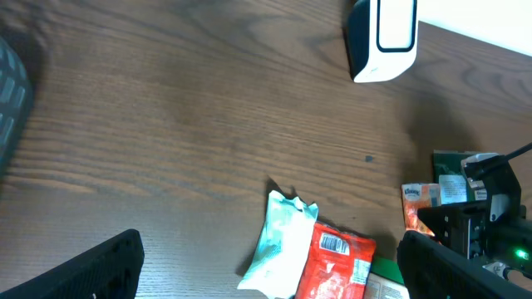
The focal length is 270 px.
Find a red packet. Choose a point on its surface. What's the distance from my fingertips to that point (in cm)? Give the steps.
Where the fingertips would meet: at (265, 245), depth ≈ 9.5 cm
Red packet: at (341, 252), depth ≈ 36.3 cm
Ahead = object depth − fingertip depth = 36.3 − 9.5 = 26.8 cm
Right of the fingertips ≈ 10.0 cm
Down from the fingertips ≈ 10.5 cm
Straight-line distance = √(ahead² + right² + down²) = √(26.8² + 10.0² + 10.5²) = 30.5 cm
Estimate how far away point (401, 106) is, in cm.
46.7
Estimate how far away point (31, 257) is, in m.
0.284
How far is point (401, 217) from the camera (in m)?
0.438
